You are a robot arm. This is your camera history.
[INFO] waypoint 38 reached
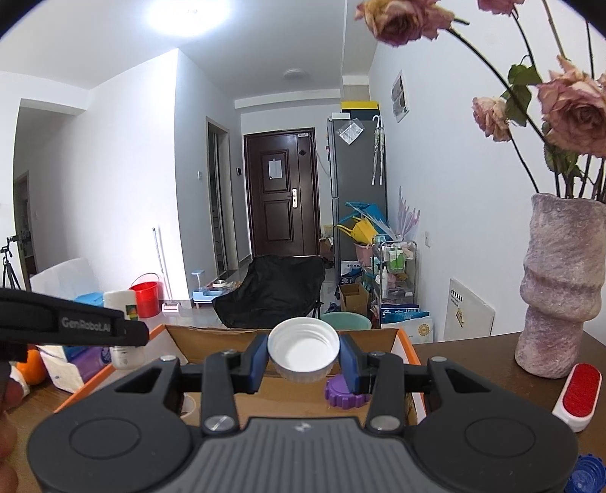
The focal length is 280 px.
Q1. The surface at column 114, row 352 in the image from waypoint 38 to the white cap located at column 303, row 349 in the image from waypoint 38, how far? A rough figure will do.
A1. 5 inches

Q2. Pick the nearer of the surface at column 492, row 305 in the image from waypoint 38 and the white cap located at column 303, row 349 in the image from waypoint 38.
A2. the white cap located at column 303, row 349 in the image from waypoint 38

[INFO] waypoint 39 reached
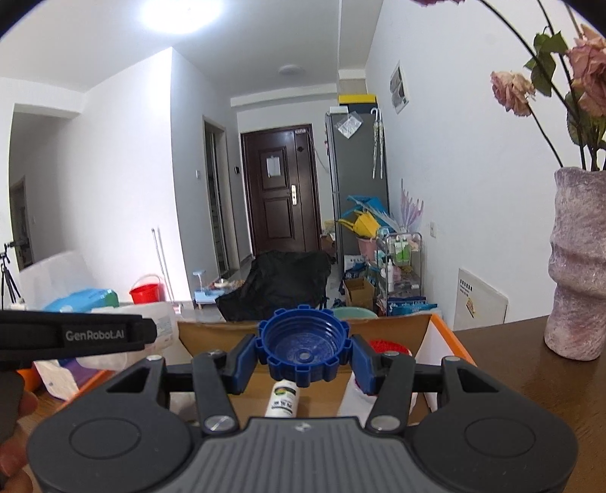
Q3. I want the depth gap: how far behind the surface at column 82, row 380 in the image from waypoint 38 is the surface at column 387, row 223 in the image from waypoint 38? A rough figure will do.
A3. 94 inches

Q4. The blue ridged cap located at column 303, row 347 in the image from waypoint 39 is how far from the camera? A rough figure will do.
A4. 6 inches

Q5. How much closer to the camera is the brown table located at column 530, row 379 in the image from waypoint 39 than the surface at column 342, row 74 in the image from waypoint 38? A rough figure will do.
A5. 104 inches

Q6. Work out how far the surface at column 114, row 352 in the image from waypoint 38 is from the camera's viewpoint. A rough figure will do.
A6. 6 inches

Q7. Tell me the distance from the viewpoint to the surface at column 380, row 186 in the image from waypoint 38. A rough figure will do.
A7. 105 inches

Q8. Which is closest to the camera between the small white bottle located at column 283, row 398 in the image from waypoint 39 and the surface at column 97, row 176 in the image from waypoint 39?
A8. the small white bottle located at column 283, row 398 in the image from waypoint 39

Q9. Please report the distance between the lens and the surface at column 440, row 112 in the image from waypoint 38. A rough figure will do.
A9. 44 inches

